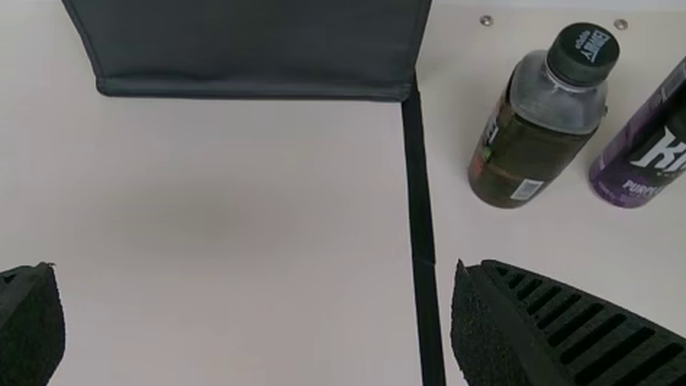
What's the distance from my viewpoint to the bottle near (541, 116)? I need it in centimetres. 38.6
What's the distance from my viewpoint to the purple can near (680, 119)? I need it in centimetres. 39.5
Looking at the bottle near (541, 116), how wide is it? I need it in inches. 2.6
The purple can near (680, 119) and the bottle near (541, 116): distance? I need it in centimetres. 10.3
